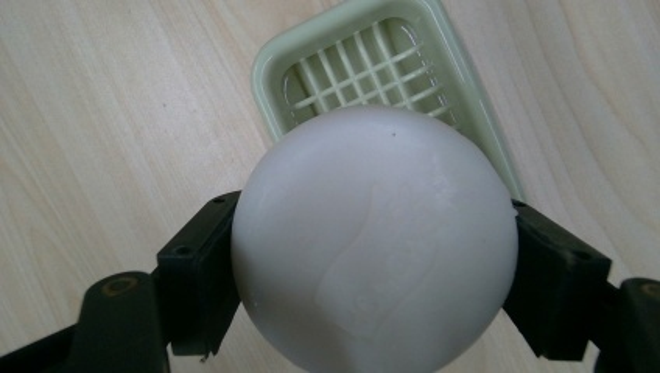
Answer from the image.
**By how much does the camera's distance to the spot at <635, 258> exceed its distance to the spot at <444, 56>?**
Depth difference is 3.2cm.

**Tell me which of the spot at <413, 163> and the spot at <120, 196> sits nearer to the lens.**
The spot at <413, 163> is nearer the lens.

**Say which is nearer to the lens: the spot at <207, 347> or the spot at <108, 44>.**
Pretty sure it's the spot at <207, 347>.

**How much distance separates the camera from the spot at <389, 101>?**
Looks like 15.3cm.

**distance the spot at <120, 196> and the spot at <108, 44>**
About 7.9cm, straight-line.

